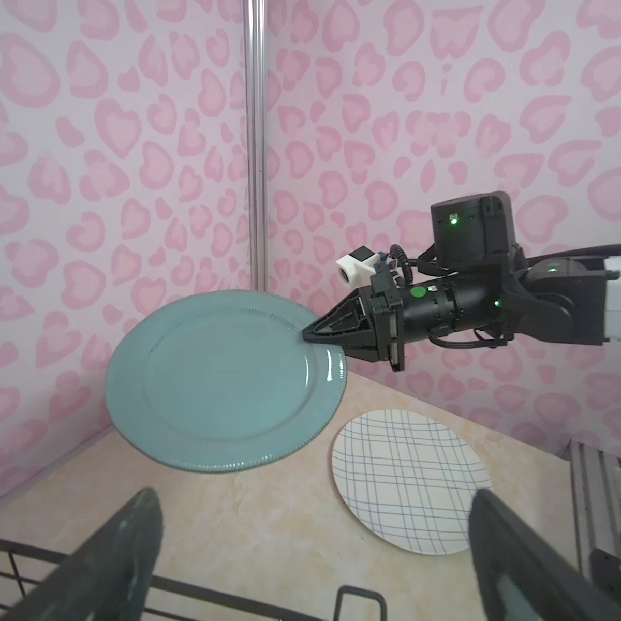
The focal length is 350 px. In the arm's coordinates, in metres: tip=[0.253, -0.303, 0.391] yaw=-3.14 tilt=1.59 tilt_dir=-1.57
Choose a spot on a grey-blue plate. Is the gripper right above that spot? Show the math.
Grey-blue plate: at (222, 393)
Going straight down, the gripper lands: below the picture
Error right in the picture ≈ -0.070 m
Error up in the picture ≈ 0.190 m
Picture right, in the arm's axes = (cos(yaw), sin(yaw)) = (cos(-3.14), sin(-3.14)) = (-1.000, -0.002)
Picture up, in the arm's axes = (-sin(yaw), cos(yaw)) = (0.002, -1.000)
Move = error right × picture right + error up × picture up = -0.070 × (-1.000, -0.002) + 0.190 × (0.002, -1.000) = (0.070, -0.190) m
Goal = tip + move = (0.253, -0.303) + (0.070, -0.190) = (0.323, -0.493) m
Distance to move = √(0.070² + (-0.190)²) = 0.202 m
Lined up (within 0.02 m)? 0.202 ≥ 0.02, so no
